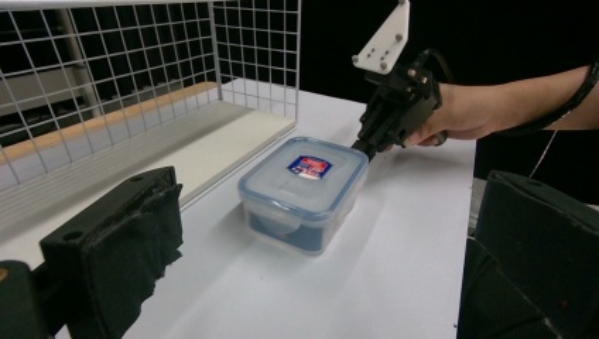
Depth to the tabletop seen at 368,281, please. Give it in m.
0.246 metres.

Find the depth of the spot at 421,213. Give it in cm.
32.0 centimetres.

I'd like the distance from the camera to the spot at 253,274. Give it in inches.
9.8 inches.

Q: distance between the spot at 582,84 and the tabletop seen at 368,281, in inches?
13.6 inches.

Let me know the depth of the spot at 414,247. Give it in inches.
11.0 inches.

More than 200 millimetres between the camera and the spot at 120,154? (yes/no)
Yes.

